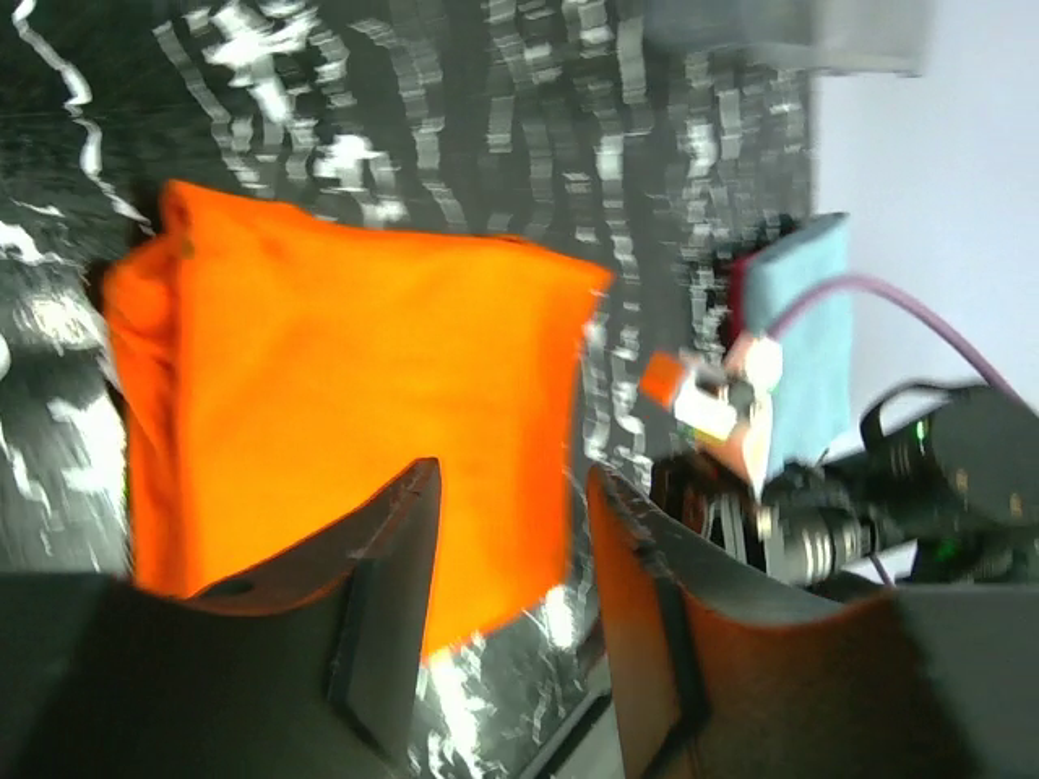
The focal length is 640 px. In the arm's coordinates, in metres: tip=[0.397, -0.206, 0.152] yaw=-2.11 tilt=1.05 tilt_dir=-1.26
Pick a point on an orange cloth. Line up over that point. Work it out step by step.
Orange cloth: pixel (301, 356)
Spot straight below the gripper: (268, 413)
Offset right in the picture ≈ 0.014 m
Offset up in the picture ≈ 0.019 m
Picture right, in the arm's axes = (cos(yaw), sin(yaw)) = (cos(-2.11), sin(-2.11)) = (-0.513, -0.858)
Picture up, in the arm's axes = (-sin(yaw), cos(yaw)) = (0.858, -0.513)
Move = offset right × picture right + offset up × picture up = 0.014 × (-0.513, -0.858) + 0.019 × (0.858, -0.513) = (0.009, -0.022) m
Goal = tip + move = (0.397, -0.206) + (0.009, -0.022) = (0.406, -0.228) m
Length of the move = √(0.009² + (-0.022)²) = 0.024 m
Lined up already (within 0.02 m)? 0.024 ≥ 0.02, so no
